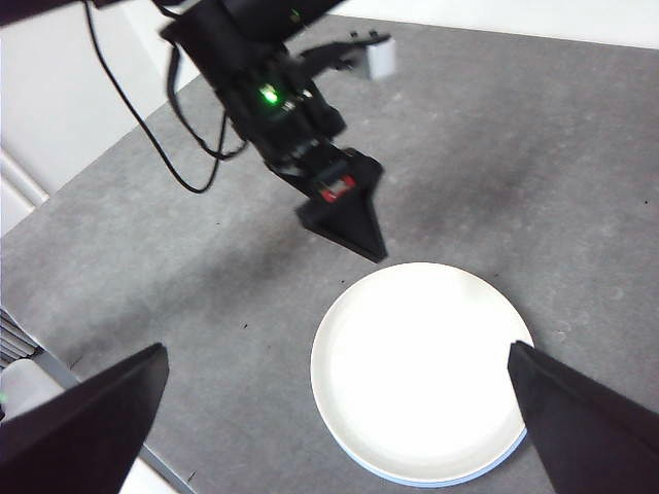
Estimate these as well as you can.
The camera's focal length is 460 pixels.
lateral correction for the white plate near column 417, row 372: 0.076 m right
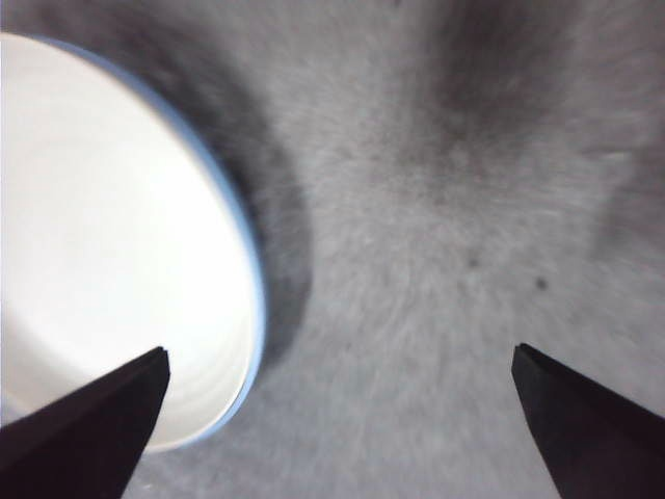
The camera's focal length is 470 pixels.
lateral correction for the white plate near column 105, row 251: 0.119 m left
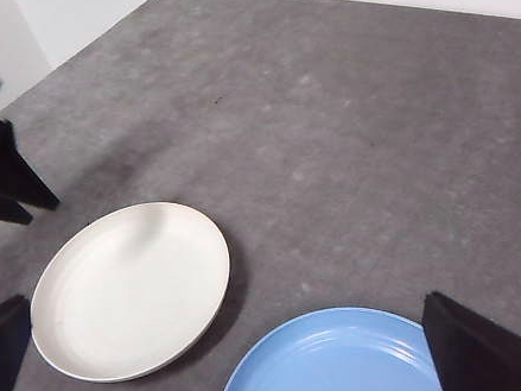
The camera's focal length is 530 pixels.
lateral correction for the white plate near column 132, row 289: 0.093 m left
